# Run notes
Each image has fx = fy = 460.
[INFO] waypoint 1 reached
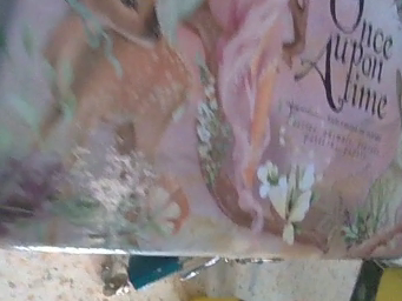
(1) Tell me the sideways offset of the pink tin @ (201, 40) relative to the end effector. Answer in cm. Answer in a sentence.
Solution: Lining my fingers up with the pink tin @ (201, 40) takes a sideways move of 0.5 centimetres right.
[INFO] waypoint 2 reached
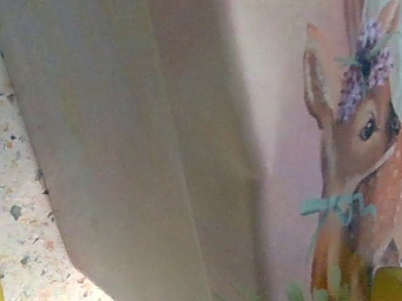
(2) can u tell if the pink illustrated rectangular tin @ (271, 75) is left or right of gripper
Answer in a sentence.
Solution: Relative to the gripper, the pink illustrated rectangular tin @ (271, 75) is on the right.
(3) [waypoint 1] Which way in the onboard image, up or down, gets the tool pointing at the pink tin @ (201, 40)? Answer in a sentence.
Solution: For the jaws to point directly at the pink tin @ (201, 40), the camera frame direction is up.
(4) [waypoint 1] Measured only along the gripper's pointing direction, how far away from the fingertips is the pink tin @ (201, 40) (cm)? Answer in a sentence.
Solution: The gripper's remaining advance to be level with the pink tin @ (201, 40) is 6.7 centimetres.
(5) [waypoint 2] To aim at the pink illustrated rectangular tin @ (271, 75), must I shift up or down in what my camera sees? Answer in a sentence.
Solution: The gripper, to aim squarely at the pink illustrated rectangular tin @ (271, 75), must move in the image up.
